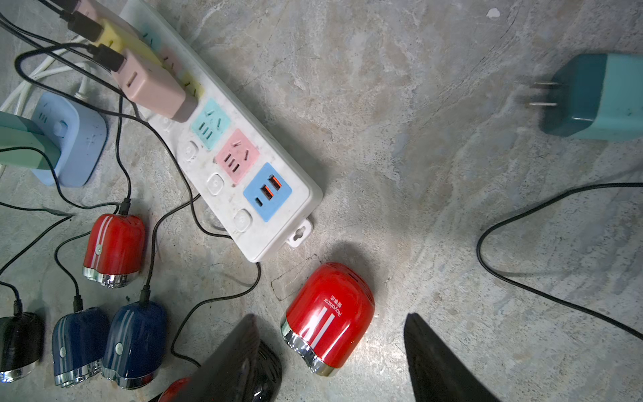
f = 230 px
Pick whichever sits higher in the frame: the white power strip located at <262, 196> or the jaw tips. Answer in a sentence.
In the frame, the white power strip located at <262, 196> appears higher than the jaw tips.
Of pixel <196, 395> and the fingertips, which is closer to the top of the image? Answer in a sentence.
The fingertips are closer to the top edge than pixel <196, 395>.
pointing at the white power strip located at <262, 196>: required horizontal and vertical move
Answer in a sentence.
2.1 in to the left and 0.3 in up should do it.
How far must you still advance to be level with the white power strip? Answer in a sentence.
That'd be 4.0 in.
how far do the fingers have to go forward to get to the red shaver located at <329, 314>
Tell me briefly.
1.9 in from the fingertips.
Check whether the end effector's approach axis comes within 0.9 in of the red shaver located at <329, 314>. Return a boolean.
False
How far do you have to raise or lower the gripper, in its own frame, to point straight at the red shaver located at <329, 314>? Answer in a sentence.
For the arm to point straight at the red shaver located at <329, 314>, its up/down shift in the tool frame is 2.2 in down.
